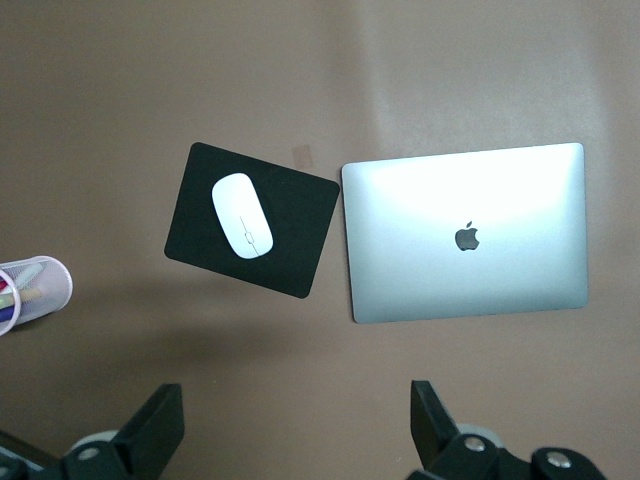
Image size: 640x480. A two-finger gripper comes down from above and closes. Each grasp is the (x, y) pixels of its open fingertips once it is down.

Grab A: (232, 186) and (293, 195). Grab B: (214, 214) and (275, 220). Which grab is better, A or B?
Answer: B

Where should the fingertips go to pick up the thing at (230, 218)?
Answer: [[218, 226], [271, 206]]

